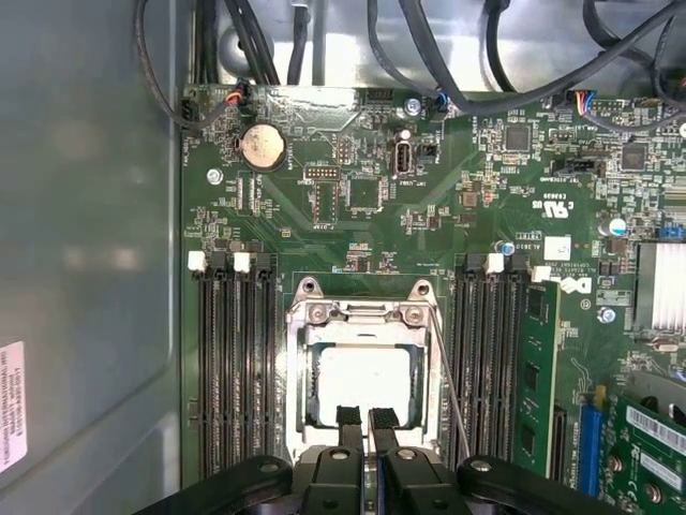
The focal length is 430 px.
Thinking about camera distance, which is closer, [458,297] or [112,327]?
[112,327]

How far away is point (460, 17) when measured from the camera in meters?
0.22

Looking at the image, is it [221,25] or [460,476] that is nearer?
[460,476]

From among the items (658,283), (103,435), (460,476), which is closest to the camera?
(460,476)

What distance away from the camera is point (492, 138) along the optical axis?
0.684 ft

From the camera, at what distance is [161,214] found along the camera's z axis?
0.19 m

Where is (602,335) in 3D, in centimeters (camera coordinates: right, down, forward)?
(13.3, 3.7, 21.4)

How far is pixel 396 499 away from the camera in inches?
3.93

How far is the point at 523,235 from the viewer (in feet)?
0.69

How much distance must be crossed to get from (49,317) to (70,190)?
3.8 centimetres

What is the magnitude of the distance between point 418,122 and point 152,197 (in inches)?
5.07

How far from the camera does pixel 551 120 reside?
0.684 feet

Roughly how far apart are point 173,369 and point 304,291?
75 millimetres

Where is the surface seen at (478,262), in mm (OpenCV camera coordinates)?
(63, 0, 198)

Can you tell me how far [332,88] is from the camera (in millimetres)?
206

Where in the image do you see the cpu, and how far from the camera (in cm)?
[364,378], 20.5 cm

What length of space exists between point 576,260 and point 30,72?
229mm

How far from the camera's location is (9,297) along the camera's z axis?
10.3 cm
